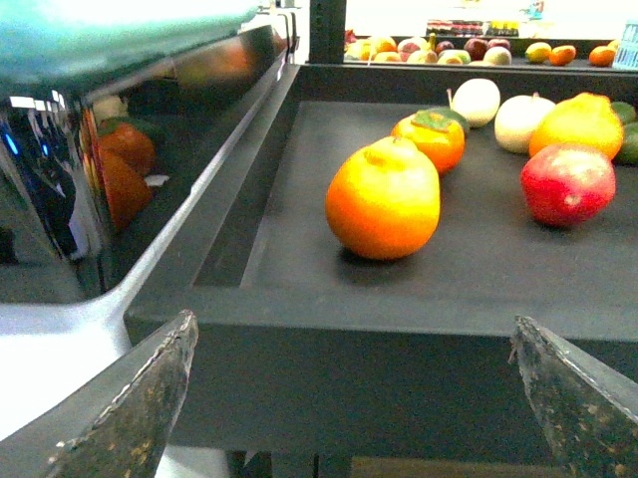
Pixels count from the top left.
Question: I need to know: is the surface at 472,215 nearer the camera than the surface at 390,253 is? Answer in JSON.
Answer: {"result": false}

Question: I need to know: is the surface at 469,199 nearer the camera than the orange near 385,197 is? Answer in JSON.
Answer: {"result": false}

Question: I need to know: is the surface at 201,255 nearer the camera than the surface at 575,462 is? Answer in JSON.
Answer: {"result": false}

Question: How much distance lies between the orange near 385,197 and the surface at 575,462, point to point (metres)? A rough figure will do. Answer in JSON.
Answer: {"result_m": 0.21}

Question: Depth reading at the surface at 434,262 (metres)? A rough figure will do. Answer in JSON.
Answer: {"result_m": 0.31}

